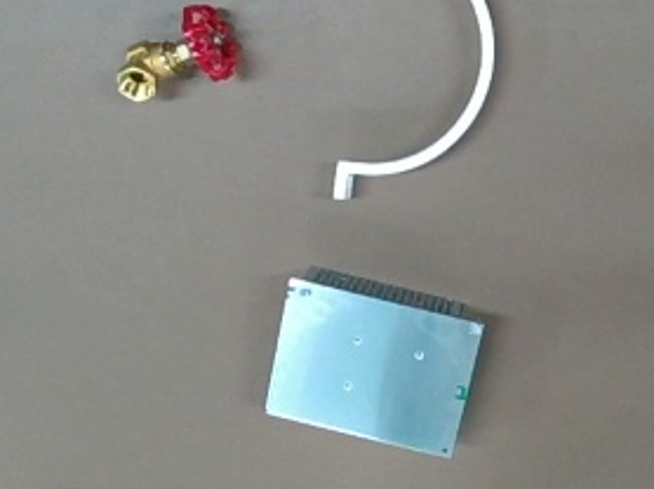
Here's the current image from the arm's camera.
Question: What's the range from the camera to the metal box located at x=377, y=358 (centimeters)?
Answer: Close to 60.3 centimeters.

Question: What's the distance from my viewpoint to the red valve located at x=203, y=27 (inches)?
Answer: I'd estimate 22.5 inches.

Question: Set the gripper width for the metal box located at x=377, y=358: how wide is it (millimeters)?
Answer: Probably around 131 millimeters.

